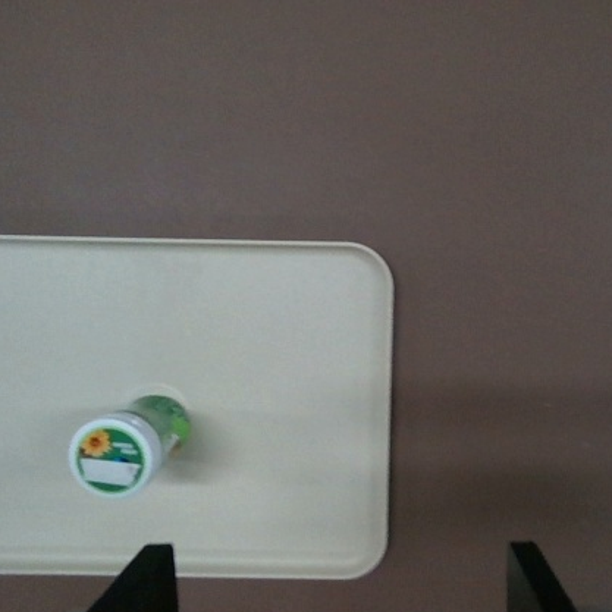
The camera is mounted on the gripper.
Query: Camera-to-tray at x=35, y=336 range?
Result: Maybe 43.5 centimetres.
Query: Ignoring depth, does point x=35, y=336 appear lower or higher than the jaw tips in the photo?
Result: Point x=35, y=336 is higher in the photo.
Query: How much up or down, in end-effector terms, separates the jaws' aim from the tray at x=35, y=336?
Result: Should be 3.0 centimetres up.
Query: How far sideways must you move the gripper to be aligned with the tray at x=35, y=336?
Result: Probably 25.8 centimetres to the left.
